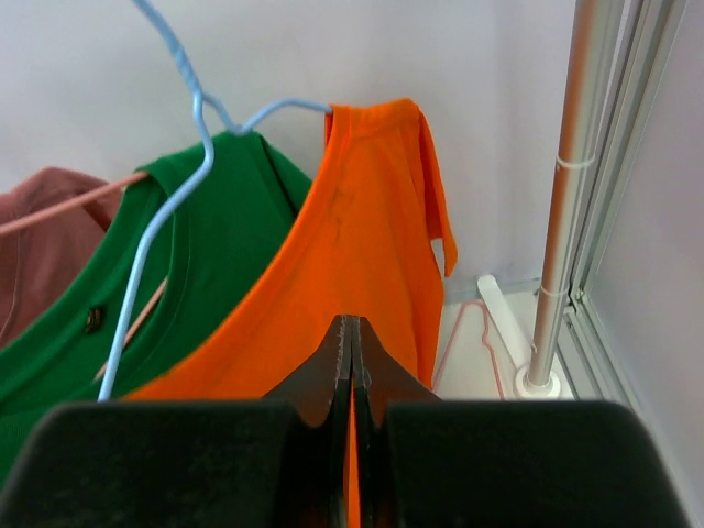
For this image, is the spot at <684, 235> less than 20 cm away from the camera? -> No
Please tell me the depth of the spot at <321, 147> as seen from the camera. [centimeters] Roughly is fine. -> Around 47 cm
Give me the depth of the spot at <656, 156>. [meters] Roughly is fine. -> Around 0.43 m
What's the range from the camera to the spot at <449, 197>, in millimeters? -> Around 542 mm
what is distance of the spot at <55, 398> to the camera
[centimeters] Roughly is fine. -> Around 24 cm
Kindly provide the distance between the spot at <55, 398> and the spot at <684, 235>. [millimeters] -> Around 530 mm
